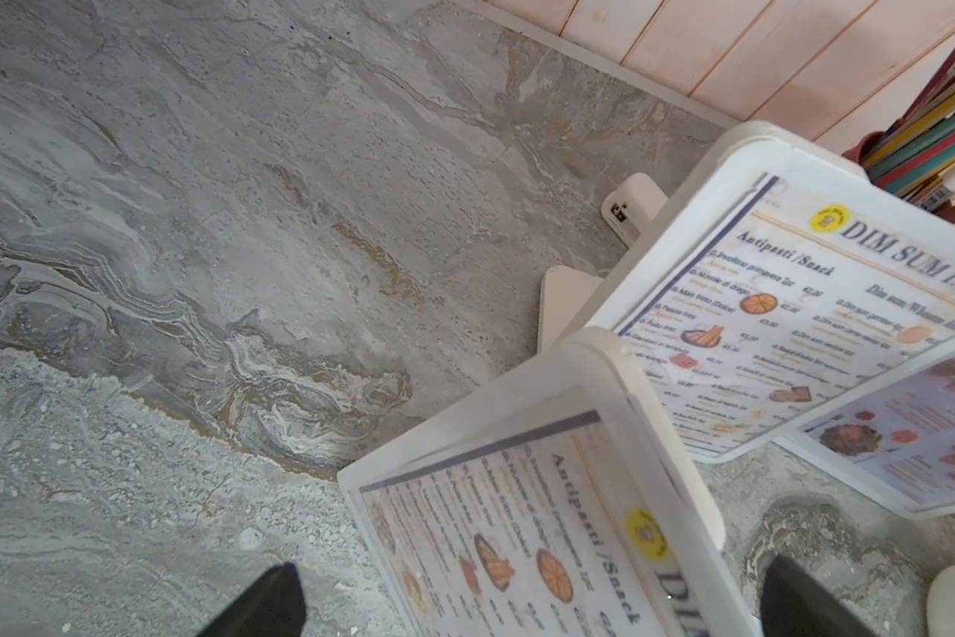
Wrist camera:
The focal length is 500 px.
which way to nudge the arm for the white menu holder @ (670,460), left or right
That's right.
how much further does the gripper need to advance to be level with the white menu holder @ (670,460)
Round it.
The white menu holder @ (670,460): 0.02 m.
